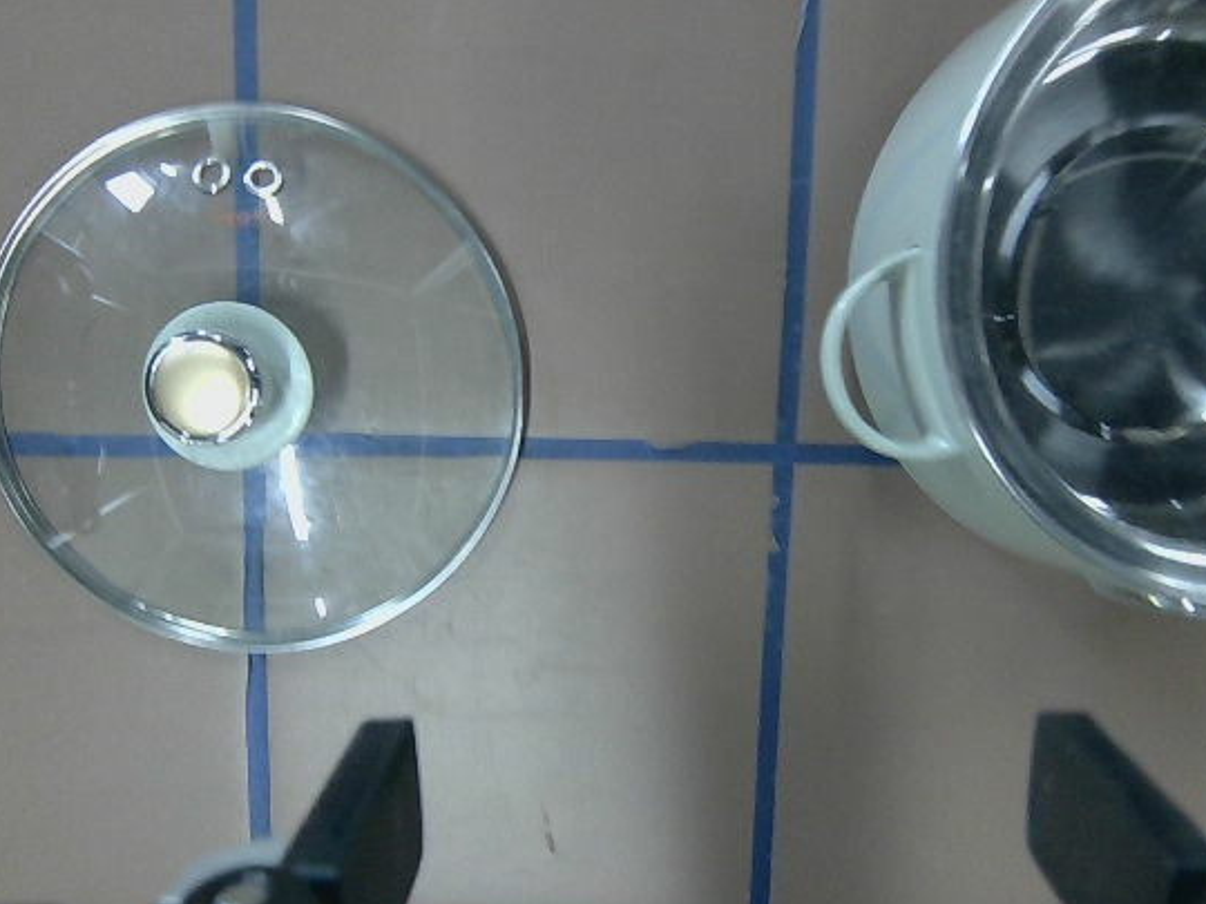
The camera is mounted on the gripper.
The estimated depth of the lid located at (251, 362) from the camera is forty centimetres.
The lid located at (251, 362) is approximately twenty-four centimetres in width.
